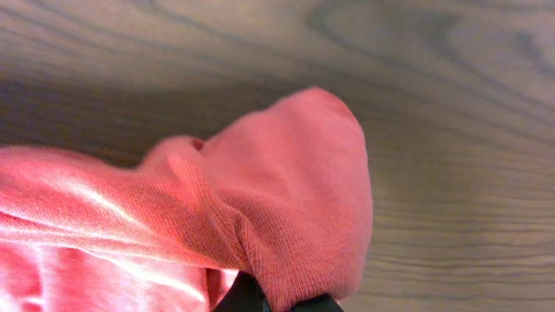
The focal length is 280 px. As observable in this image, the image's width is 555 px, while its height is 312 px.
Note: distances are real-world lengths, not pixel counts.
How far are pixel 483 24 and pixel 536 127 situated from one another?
9.3 centimetres

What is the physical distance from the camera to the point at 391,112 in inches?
8.57

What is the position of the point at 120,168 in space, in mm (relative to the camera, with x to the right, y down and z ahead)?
(-113, 10, 205)

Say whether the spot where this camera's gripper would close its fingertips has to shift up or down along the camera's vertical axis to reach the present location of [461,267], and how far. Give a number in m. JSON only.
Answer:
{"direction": "down", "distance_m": 0.053}

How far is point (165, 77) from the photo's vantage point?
0.683ft

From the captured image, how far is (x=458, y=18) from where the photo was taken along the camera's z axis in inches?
8.76

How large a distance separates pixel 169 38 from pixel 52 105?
3.85 inches

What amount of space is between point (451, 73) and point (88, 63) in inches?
10.92

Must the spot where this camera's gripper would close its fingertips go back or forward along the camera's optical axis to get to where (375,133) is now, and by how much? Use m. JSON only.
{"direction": "forward", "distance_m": 0.122}

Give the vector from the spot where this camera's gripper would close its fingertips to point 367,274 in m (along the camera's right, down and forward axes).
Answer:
(0.070, 0.056, 0.118)

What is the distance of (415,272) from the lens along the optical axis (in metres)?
0.215

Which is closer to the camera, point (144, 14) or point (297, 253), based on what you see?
point (297, 253)

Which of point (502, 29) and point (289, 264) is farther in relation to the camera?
point (502, 29)

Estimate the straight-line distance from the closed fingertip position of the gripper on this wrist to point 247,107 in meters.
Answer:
0.138

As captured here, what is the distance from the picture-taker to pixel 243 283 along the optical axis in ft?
0.208

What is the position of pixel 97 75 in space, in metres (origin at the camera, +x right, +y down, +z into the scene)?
(-0.131, -0.058, 0.205)

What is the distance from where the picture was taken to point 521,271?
220 mm

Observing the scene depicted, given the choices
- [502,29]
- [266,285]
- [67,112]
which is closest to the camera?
[266,285]

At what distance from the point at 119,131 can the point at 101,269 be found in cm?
9.5

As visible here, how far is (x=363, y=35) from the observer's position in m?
0.218

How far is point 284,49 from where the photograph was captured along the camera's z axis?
0.702 feet

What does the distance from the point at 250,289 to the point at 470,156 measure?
228mm

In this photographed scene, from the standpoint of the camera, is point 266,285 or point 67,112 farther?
point 67,112

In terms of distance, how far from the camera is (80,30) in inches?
8.09

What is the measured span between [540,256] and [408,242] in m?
0.109

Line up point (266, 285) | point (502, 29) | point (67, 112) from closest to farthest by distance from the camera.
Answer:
point (266, 285), point (67, 112), point (502, 29)

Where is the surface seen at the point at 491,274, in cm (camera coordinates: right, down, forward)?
(17.0, 9.4, 21.9)
